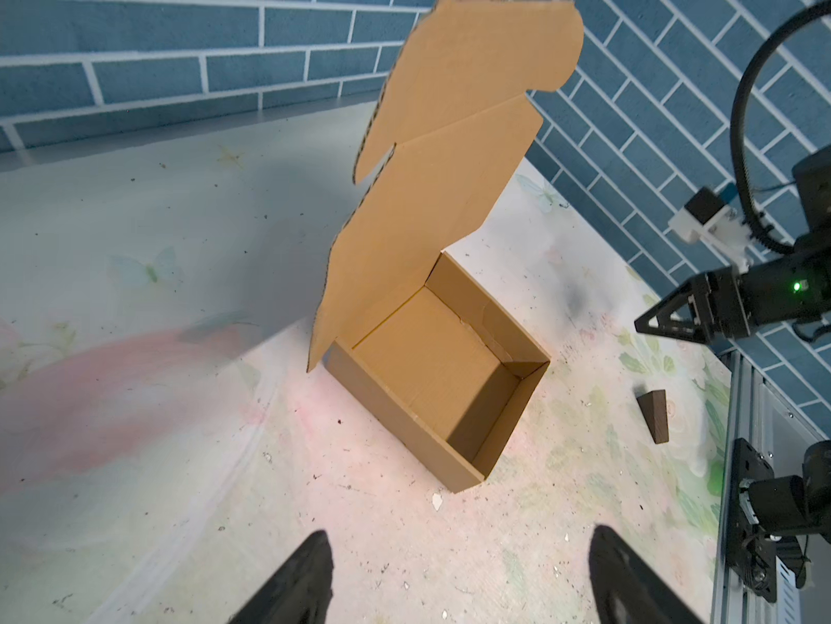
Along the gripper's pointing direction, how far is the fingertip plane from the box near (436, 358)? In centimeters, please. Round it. I'd say 24cm.
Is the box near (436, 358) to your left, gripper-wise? Yes.
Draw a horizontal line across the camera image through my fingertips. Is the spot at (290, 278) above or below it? The spot at (290, 278) appears above the fingertips in the camera image.
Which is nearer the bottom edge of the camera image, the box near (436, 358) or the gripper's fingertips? The gripper's fingertips are nearer the bottom of the camera image than the box near (436, 358).
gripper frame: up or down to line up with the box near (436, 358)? The gripper should go down.
